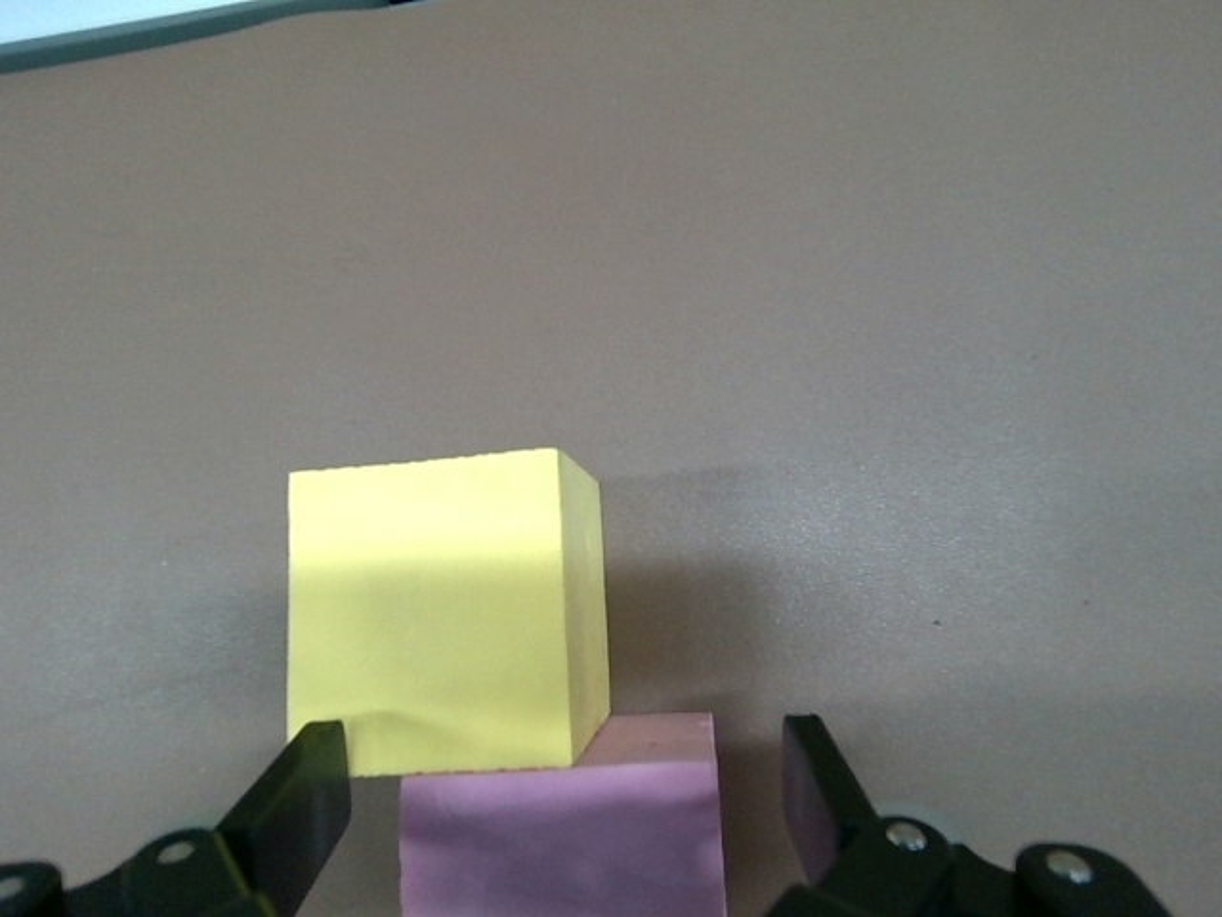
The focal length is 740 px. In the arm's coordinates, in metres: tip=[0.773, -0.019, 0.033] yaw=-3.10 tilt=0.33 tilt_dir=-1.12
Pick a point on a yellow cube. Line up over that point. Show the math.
Yellow cube: pixel (447, 602)
Where the gripper would land: (566, 730)
Offset right in the picture ≈ -0.020 m
Offset up in the picture ≈ 0.029 m
Picture right, in the arm's axes = (cos(yaw), sin(yaw)) = (cos(-3.10), sin(-3.10)) = (-0.999, -0.042)
Picture up, in the arm's axes = (-sin(yaw), cos(yaw)) = (0.042, -0.999)
Move = offset right × picture right + offset up × picture up = -0.020 × (-0.999, -0.042) + 0.029 × (0.042, -0.999) = (0.021, -0.028) m
New position = tip + move = (0.773, -0.019) + (0.021, -0.028) = (0.794, -0.047) m
Length of the move = √(0.021² + (-0.028)²) = 0.035 m
Lined up already (within 0.02 m)? 0.035 ≥ 0.02, so no
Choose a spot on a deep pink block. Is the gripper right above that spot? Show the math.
Deep pink block: pixel (613, 835)
Where the gripper would land: (566, 730)
Offset right in the picture ≈ 0.013 m
Offset up in the picture ≈ -0.016 m
Picture right, in the arm's axes = (cos(yaw), sin(yaw)) = (cos(-3.10), sin(-3.10)) = (-0.999, -0.042)
Picture up, in the arm's axes = (-sin(yaw), cos(yaw)) = (0.042, -0.999)
Move = offset right × picture right + offset up × picture up = 0.013 × (-0.999, -0.042) + (-0.016) × (0.042, -0.999) = (-0.014, 0.015) m
New position = tip + move = (0.773, -0.019) + (-0.014, 0.015) = (0.759, -0.004) m
Length of the move = √((-0.014)² + 0.015²) = 0.021 m
Lined up (within 0.02 m)? 0.021 ≥ 0.02, so no
